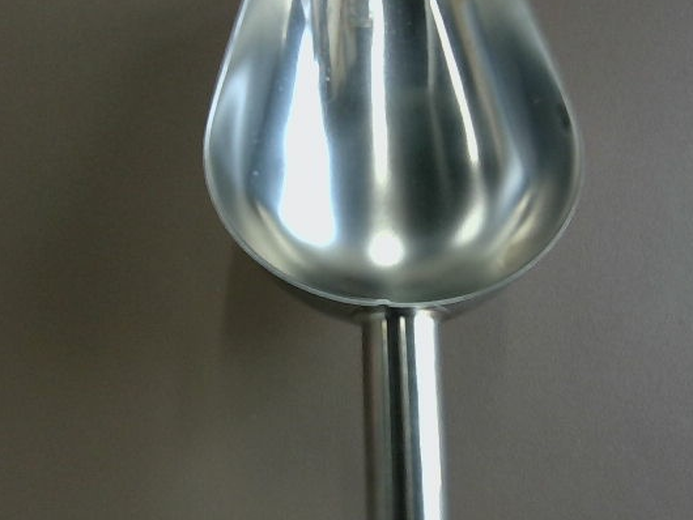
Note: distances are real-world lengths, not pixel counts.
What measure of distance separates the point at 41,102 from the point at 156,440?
127mm

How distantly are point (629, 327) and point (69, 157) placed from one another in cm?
19.9

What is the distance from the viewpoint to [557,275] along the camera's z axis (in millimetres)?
200

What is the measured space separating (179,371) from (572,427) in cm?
12.8

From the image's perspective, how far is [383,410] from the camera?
9.5 cm

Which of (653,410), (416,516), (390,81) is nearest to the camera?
(416,516)

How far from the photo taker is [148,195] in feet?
0.69

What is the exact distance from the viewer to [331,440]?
0.19 meters

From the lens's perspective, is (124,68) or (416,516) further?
(124,68)

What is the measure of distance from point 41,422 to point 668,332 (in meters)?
0.21

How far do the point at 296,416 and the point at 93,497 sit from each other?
0.229 feet

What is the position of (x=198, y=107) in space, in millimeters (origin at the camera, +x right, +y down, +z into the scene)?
(-53, -54, 215)

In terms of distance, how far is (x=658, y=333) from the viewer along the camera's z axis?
7.69 inches

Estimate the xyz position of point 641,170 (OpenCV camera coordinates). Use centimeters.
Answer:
(10.0, -3.1, 20.5)

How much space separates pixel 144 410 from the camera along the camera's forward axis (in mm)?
198

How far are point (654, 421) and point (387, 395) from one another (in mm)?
135

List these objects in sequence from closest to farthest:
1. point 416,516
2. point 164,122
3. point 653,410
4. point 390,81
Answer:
point 416,516
point 390,81
point 653,410
point 164,122

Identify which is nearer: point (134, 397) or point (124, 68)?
point (134, 397)

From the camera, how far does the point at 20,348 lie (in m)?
0.20

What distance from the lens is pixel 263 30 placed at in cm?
14.6

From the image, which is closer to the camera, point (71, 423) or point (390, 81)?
point (390, 81)

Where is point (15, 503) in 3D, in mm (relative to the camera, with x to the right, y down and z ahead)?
(-107, 79, 195)

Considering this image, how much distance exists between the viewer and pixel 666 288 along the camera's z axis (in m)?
0.20
